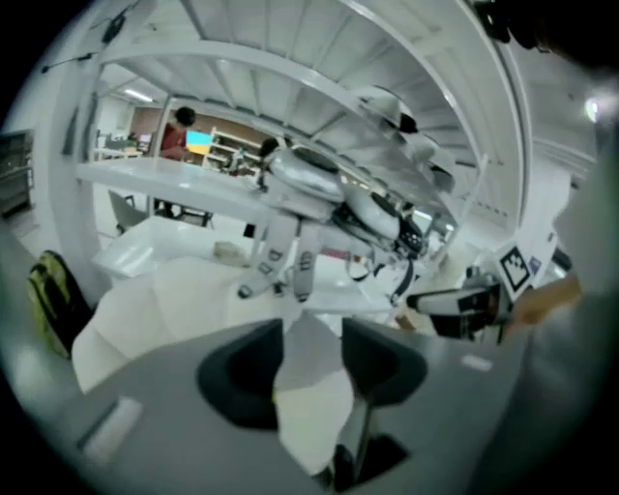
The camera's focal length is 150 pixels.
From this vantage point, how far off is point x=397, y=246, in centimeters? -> 78.5
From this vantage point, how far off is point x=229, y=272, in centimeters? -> 38.6
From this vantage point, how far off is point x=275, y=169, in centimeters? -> 42.4
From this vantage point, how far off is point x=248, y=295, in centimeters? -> 37.4
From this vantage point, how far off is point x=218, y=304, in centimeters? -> 35.4
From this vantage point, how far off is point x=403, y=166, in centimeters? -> 54.5
